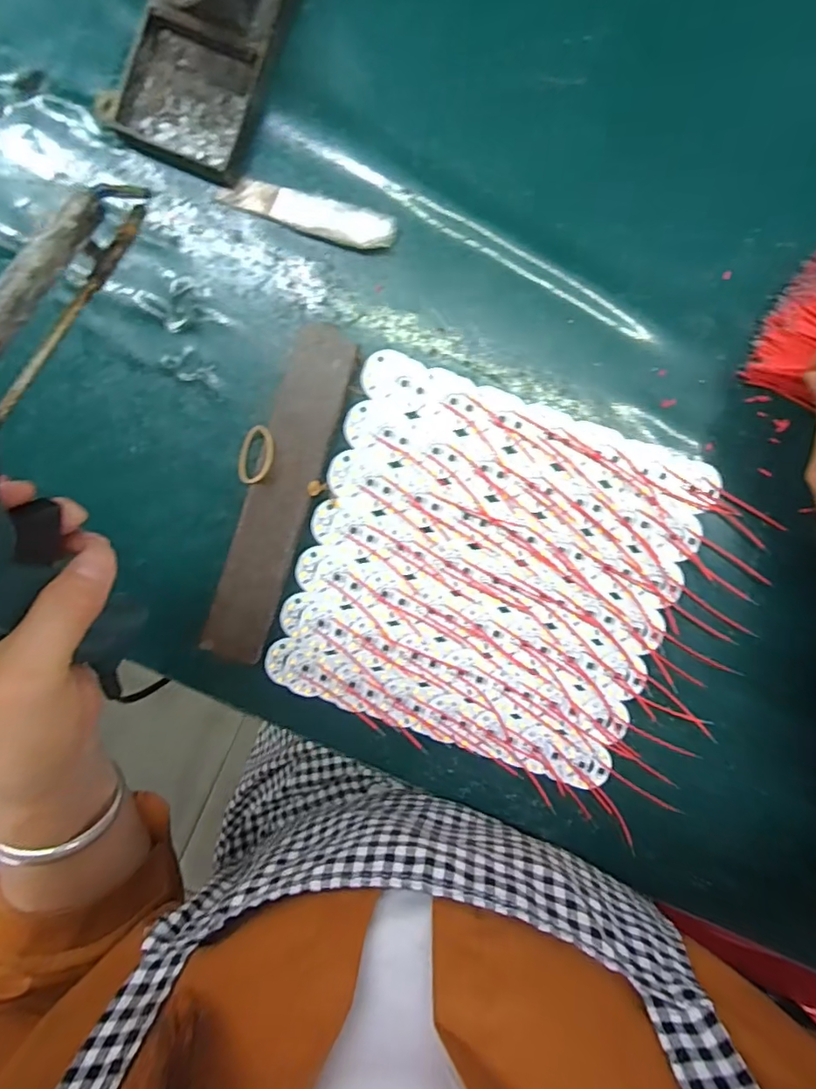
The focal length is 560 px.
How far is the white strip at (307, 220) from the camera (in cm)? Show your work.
Opposite edges: (220, 193), (393, 244)
Physical span ≈ 10.3 cm
Span in the image = √((393 - 220)² + (244 - 193)²) = 180 px
Depth = focal length × physical span / span in the image = 560 × 10.3 / 180 = 32.0 cm
